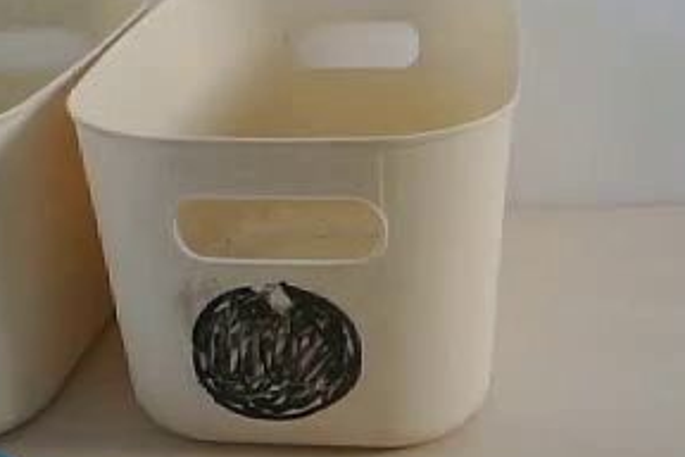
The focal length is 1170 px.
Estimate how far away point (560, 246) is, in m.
0.653
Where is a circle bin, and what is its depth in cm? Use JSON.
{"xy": [350, 105], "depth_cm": 65.3}
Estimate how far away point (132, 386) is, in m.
0.540
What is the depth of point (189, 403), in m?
0.483
